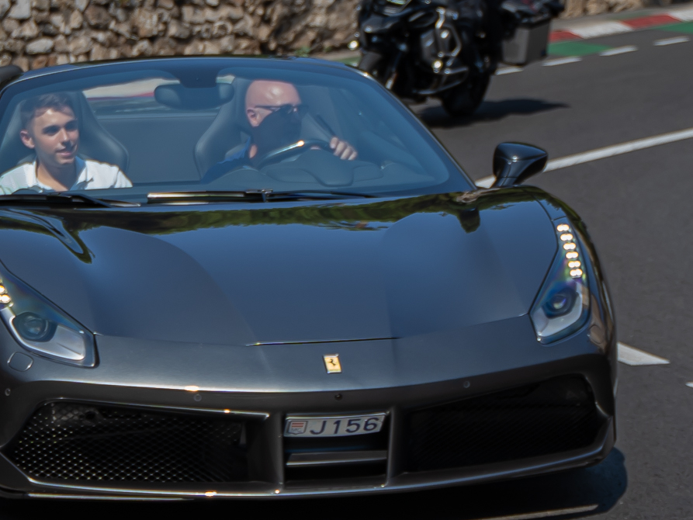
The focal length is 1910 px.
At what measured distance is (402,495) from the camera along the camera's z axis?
5.32 m

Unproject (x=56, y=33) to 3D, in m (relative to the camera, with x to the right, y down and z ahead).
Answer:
(-3.13, -2.44, 20.43)

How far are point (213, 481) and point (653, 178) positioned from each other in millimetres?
8144

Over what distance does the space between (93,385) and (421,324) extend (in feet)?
2.95

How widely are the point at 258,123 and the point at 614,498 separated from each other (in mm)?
1804

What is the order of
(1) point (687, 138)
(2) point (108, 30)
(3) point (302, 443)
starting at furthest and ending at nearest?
(2) point (108, 30) > (1) point (687, 138) > (3) point (302, 443)

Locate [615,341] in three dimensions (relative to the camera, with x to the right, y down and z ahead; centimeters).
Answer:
(77, 23, 552)

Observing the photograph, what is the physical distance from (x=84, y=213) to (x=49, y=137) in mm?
645

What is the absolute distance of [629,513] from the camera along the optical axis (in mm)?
5546

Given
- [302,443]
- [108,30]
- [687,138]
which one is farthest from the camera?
[108,30]

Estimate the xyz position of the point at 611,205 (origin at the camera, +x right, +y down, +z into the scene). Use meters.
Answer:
(1.60, -0.33, 11.67)

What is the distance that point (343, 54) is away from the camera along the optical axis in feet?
71.1

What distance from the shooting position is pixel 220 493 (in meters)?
4.97

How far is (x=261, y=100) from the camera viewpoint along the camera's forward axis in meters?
6.60

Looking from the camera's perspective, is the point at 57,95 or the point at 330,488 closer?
the point at 330,488

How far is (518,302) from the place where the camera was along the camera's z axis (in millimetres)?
5333

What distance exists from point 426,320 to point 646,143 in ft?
30.6

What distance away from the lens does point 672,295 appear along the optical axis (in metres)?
9.18

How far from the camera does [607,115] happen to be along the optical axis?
51.7ft

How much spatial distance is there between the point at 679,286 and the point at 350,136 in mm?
3322

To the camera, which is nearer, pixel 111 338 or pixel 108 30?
pixel 111 338

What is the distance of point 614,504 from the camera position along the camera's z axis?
5630 mm

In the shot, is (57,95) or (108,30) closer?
(57,95)
